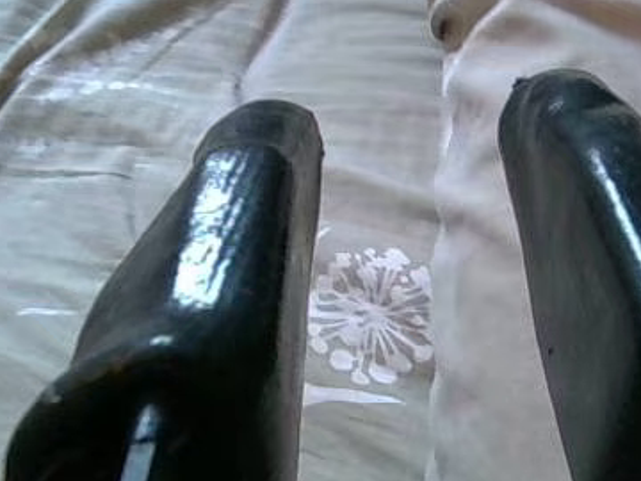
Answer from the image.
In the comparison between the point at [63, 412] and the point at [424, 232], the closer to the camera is the point at [63, 412].
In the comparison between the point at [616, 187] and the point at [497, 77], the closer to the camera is the point at [616, 187].
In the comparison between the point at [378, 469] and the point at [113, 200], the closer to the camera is the point at [378, 469].
